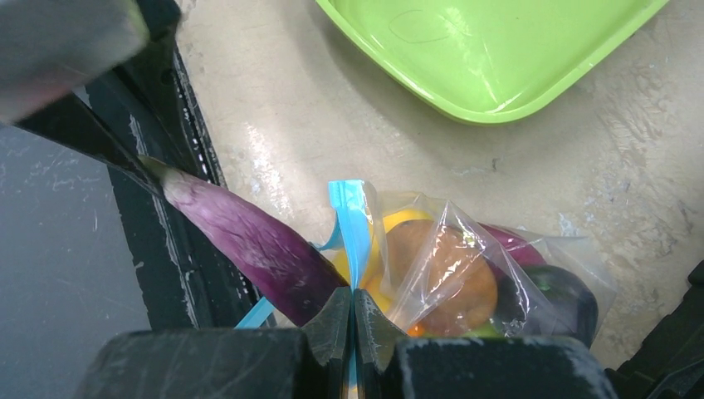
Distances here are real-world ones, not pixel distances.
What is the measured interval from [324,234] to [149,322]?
0.21 metres

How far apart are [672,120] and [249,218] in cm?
36.6

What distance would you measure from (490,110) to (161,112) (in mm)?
281

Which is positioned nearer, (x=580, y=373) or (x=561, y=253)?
(x=580, y=373)

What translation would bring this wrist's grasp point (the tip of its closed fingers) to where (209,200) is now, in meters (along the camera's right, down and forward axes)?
(-0.082, -0.038, 0.058)

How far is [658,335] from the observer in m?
0.28

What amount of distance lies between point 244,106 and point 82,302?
27.8 cm

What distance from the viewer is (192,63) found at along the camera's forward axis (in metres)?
0.41

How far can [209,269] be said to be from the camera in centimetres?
37.1

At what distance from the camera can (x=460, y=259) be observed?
0.21 meters

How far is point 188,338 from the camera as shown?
3.3 centimetres

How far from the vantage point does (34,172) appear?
423mm

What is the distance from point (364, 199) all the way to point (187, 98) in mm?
330

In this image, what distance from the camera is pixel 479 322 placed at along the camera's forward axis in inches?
8.12

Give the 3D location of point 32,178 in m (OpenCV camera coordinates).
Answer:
(-0.386, -0.030, 0.422)

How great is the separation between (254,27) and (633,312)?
0.47 meters

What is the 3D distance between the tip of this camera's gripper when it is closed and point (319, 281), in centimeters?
6.9

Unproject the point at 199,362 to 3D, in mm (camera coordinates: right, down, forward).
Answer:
(-14, 14, 32)

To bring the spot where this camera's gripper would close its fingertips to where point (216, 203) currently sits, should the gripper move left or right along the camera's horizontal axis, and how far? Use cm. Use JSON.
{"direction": "left", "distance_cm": 7.9}

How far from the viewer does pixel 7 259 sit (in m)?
0.41

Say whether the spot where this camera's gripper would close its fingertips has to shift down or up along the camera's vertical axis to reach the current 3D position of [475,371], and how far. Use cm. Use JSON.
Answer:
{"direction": "up", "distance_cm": 2.1}

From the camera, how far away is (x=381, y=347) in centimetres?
8.0

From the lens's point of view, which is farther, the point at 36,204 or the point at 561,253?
the point at 36,204

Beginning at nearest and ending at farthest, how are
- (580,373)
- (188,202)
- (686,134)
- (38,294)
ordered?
(580,373), (188,202), (686,134), (38,294)

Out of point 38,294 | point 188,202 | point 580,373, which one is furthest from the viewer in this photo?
point 38,294

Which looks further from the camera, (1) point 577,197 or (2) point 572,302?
(1) point 577,197

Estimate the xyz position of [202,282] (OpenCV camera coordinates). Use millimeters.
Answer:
(-162, 81, 371)
